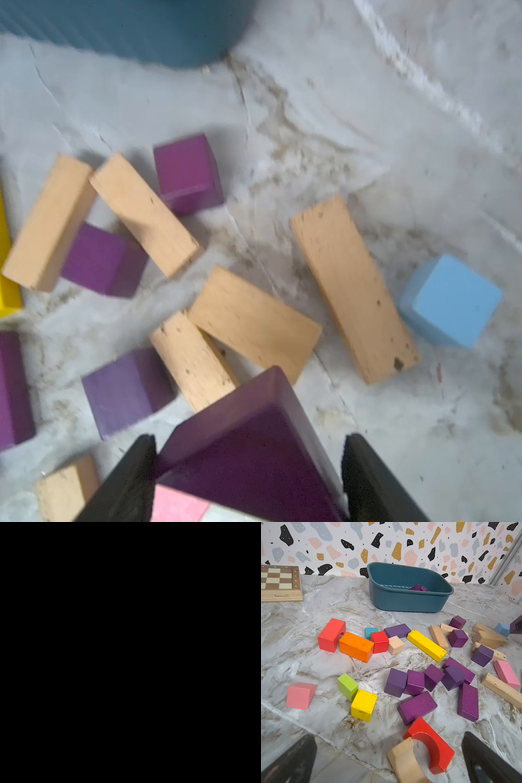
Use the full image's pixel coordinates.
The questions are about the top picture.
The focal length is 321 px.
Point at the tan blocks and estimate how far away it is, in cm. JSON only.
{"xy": [256, 322], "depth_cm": 15.2}
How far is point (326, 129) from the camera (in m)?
0.195
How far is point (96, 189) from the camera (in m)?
0.189
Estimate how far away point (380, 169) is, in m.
0.188
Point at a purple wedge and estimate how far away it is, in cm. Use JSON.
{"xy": [245, 460], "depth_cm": 8.1}
